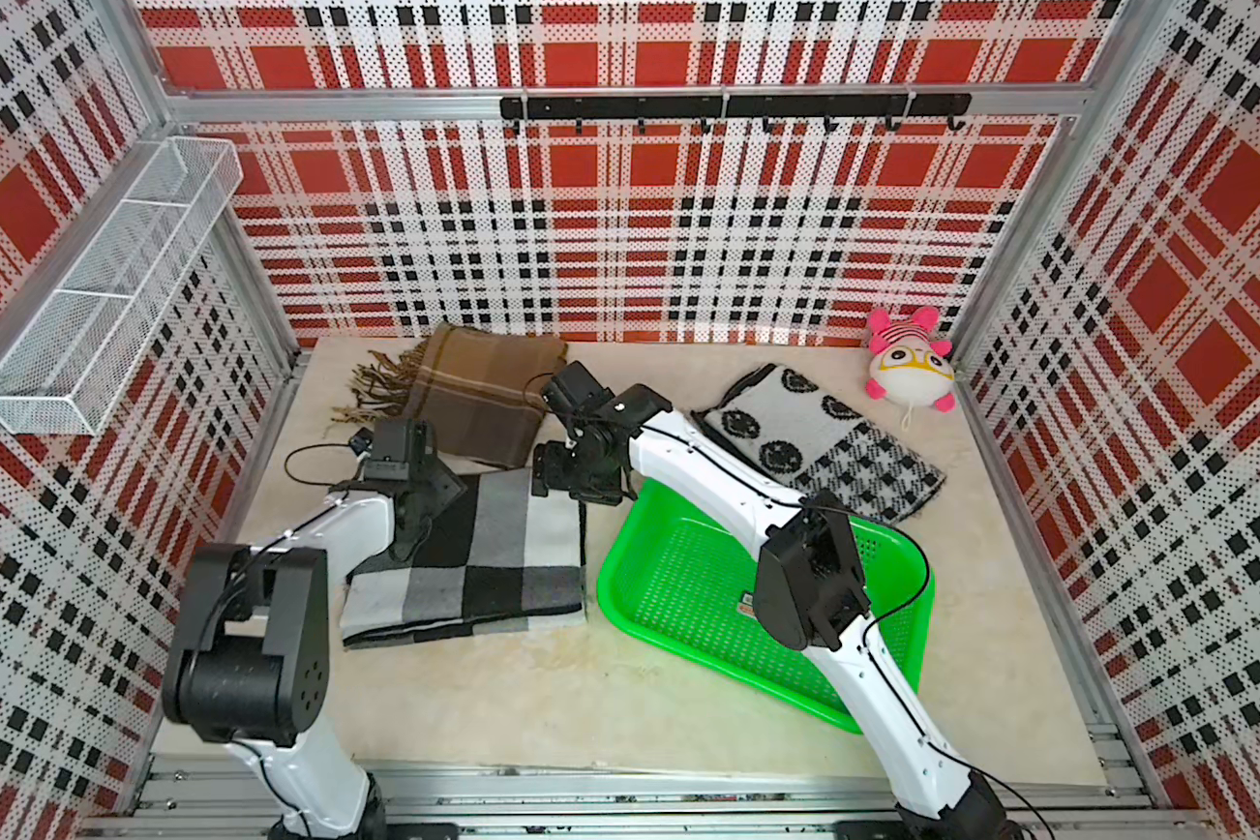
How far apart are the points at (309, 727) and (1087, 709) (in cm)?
89.8
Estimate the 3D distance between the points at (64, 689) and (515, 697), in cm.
48.4
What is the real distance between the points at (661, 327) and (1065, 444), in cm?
64.4
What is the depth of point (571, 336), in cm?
127.7
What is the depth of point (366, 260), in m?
1.150
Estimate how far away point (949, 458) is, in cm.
109.2
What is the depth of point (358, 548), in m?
0.634
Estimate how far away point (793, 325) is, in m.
1.264
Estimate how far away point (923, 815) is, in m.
0.654
